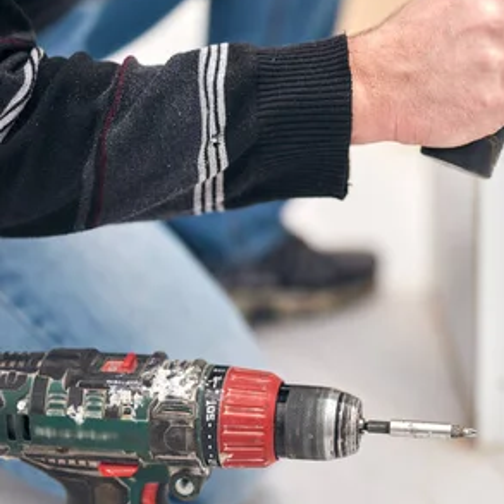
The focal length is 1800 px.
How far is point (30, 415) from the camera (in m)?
1.037
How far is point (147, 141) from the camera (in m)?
1.012
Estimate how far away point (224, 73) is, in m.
1.013
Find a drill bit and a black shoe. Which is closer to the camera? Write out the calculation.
Drill bit: pixel (418, 429), depth ≈ 102.7 cm
Black shoe: pixel (300, 281), depth ≈ 163.7 cm
Depths: 102.7 < 163.7
Answer: drill bit
